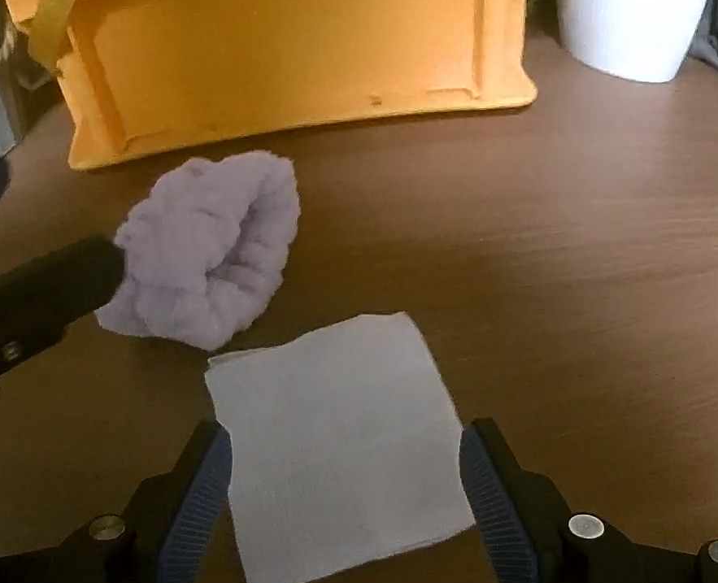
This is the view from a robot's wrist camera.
Distance of the worktop seen at 703,266 relative to the point at 138,286? Not visible? Then just say 'null'. Answer: ~24 cm.
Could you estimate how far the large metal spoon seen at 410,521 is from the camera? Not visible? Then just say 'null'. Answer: null
Give me the range from the camera to the point at 235,439. Answer: ~16 cm.
At what distance from the camera does the point at 498,551 appear? Answer: ~8 cm.
